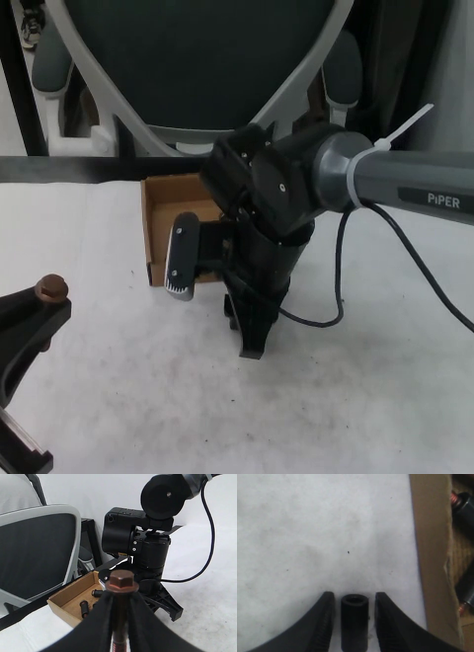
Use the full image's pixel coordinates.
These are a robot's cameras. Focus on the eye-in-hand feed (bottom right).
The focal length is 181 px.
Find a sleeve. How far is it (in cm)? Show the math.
Position in the image: (354, 622)
Endpoints: (340, 623), (368, 623)
Span in pixels = 368 - 340 = 28 px
Physical span ~ 1.7 cm
Distance = focal length * physical span / span in pixels = 181 * 1.7 / 28 = 11.0 cm
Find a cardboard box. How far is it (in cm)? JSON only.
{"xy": [429, 556], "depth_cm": 11.0}
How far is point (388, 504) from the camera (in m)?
0.12
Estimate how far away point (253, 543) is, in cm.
10.4
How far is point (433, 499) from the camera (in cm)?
9.5
